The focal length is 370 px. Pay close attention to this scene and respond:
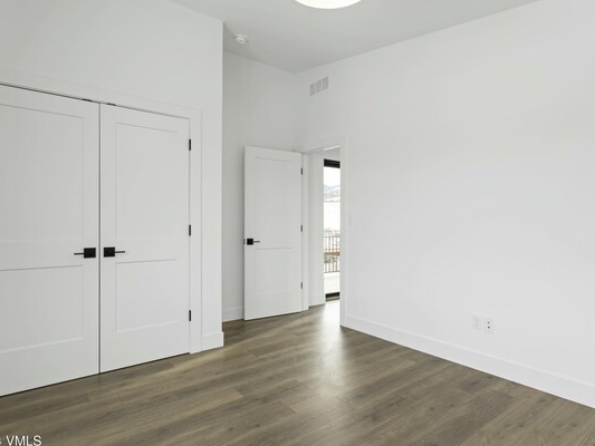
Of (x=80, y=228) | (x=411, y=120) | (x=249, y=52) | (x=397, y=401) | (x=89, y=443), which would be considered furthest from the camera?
(x=249, y=52)

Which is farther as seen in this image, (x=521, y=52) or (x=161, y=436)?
(x=521, y=52)

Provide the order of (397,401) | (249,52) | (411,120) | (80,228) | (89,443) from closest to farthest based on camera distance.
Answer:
(89,443), (397,401), (80,228), (411,120), (249,52)

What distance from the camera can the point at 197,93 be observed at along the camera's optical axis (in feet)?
11.6

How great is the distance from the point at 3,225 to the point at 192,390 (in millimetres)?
1770

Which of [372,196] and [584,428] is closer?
[584,428]

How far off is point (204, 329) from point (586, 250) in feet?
10.7

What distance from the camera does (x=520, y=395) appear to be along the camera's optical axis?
103 inches

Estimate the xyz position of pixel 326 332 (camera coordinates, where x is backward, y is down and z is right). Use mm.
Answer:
(-4064, 1228, 330)

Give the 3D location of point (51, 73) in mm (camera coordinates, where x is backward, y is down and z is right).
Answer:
(-2838, -1117, -1820)

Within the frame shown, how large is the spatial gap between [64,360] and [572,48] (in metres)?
4.49

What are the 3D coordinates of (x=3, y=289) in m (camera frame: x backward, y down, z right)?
(-2.70, 0.47, -2.06)

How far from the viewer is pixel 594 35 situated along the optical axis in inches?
97.9

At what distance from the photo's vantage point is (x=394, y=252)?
149 inches

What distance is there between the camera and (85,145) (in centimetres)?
298

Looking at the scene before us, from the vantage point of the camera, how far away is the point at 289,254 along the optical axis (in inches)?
191

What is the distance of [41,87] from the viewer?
2799 millimetres

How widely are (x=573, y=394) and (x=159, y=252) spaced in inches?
136

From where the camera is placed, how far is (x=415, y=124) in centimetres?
362

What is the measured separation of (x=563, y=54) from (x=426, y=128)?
1.19 metres

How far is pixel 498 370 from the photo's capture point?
9.64 ft

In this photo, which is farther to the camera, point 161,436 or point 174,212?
point 174,212

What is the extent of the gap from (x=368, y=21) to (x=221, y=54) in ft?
4.74
